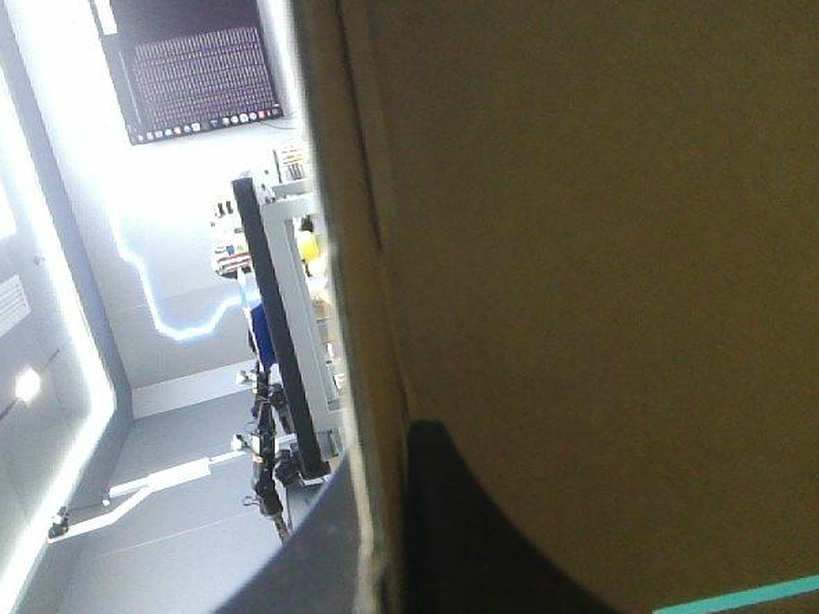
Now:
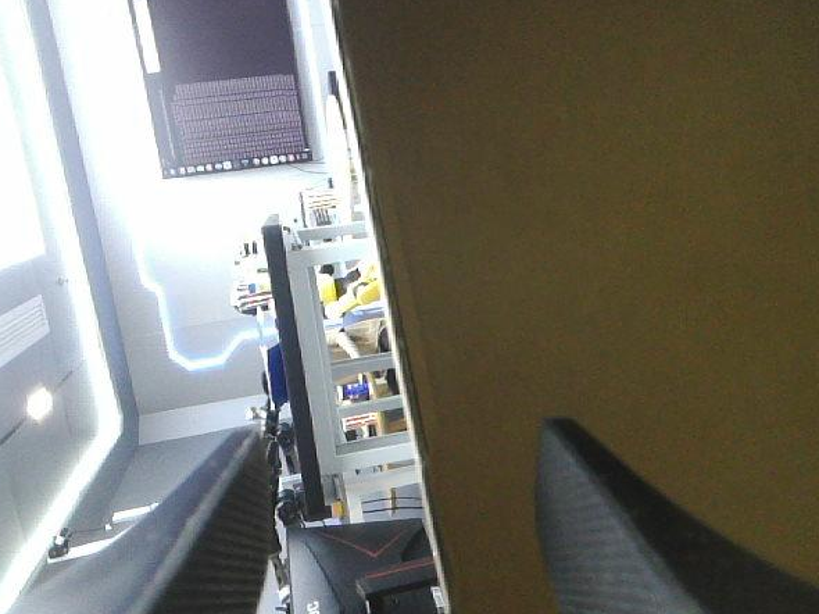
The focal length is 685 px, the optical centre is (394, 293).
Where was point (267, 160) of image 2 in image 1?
[236, 119]
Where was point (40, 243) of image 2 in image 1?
[11, 222]
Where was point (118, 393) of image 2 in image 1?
[108, 369]
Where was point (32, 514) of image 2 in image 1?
[32, 495]
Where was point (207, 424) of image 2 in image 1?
[201, 393]
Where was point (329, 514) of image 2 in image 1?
[328, 470]
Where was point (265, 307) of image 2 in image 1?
[246, 269]
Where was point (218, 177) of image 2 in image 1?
[188, 140]
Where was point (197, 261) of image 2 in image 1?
[175, 230]
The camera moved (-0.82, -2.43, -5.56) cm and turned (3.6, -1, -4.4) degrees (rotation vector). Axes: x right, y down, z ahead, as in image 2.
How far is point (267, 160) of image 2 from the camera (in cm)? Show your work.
In image 1: (236, 119)
Lens distortion: small
Without the rotation = (236, 119) rotated by (-3.6, 1, 4.4) degrees = (263, 154)
Shift in y = 154 - 160 = -6 px, too small to triangulate
Estimated depth ~ 493.0 cm
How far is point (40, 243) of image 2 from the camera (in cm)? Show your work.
In image 1: (11, 222)
Lens distortion: small
Without the rotation = (11, 222) rotated by (-3.6, 1, 4.4) degrees = (34, 237)
Shift in x = 34 - 40 = -6 px, too small to triangulate
Estimated depth ~ 422.3 cm
